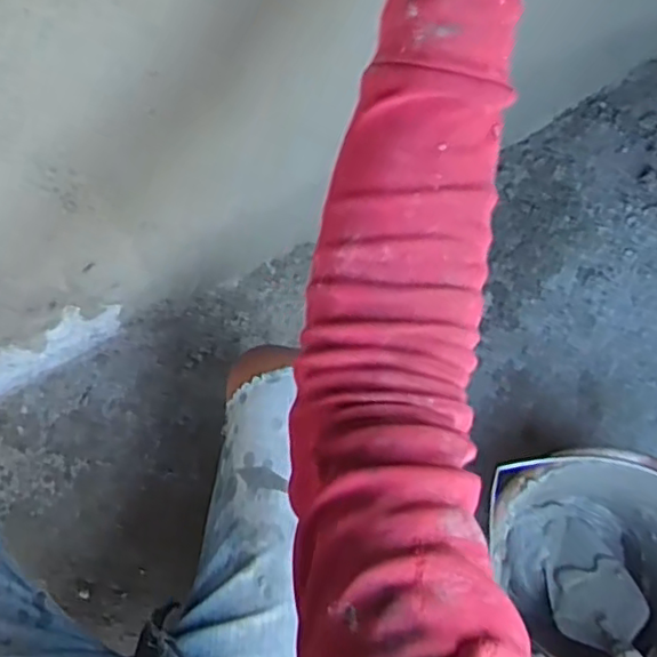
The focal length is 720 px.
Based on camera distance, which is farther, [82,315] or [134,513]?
[134,513]

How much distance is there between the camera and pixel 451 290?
32.6cm

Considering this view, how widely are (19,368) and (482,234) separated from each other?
2.028 feet

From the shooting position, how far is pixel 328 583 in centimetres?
28.8

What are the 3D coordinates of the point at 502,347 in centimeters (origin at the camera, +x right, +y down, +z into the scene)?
(21.7, 2.5, 91.6)

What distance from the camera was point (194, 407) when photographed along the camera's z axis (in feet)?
2.851

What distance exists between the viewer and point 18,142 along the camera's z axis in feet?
1.384

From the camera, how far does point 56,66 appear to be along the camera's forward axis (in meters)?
0.382

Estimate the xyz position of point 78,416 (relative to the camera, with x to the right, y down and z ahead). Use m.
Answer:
(-0.302, 0.106, 0.853)

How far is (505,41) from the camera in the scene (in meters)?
0.307

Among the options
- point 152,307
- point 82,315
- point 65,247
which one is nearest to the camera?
point 65,247

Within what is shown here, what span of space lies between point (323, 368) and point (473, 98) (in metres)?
0.137

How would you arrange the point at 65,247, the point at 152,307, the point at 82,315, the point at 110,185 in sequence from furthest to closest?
the point at 152,307
the point at 82,315
the point at 65,247
the point at 110,185

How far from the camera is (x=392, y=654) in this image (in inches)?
10.06

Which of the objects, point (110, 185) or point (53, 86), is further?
point (110, 185)

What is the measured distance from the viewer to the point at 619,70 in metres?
0.969

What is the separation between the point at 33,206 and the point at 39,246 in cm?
6.2

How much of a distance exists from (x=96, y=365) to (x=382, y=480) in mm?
643

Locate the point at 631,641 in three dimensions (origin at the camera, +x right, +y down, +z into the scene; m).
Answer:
(0.306, 0.317, 0.745)

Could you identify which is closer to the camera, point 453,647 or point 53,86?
point 453,647

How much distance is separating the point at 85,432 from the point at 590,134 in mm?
746

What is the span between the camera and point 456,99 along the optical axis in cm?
30.4

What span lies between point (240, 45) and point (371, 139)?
16.6cm
